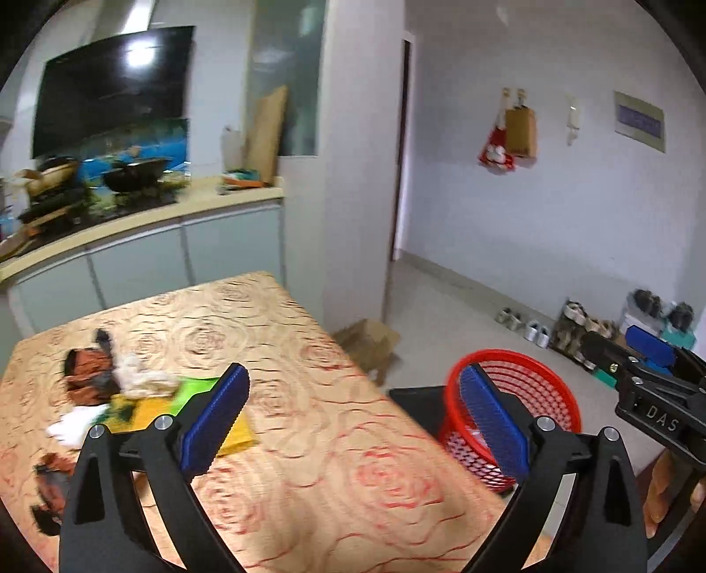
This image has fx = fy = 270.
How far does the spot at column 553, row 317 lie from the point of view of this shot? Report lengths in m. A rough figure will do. The depth is 1.50 m.
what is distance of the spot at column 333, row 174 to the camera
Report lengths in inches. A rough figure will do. 30 in, roughly.
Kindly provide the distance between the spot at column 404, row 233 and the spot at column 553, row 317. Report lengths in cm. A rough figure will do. They're about 144 cm apart.
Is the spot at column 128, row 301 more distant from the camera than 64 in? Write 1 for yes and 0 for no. 0
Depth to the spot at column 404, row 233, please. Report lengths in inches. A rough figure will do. Somewhere near 93 in.
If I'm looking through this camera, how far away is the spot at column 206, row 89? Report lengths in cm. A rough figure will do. 94 cm, roughly.
